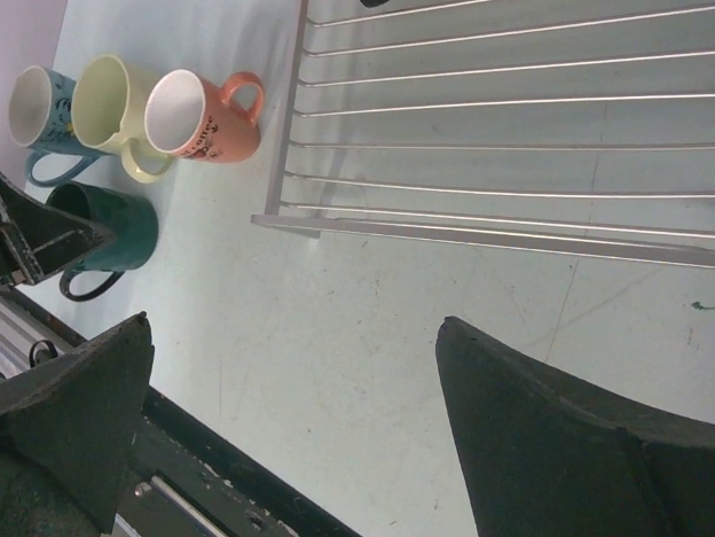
Question: Is the width of the glossy orange ceramic mug located at <202, 130> smaller than 0.1m? Return a boolean.
Answer: true

Question: How should the glossy orange ceramic mug located at <202, 130> be displaced, using the camera's left/right, up/down and forward/back directions, so that it sits where the dark teal mug located at <110, 208> is?
Answer: left by 0.109m; down by 0.050m; forward by 0.095m

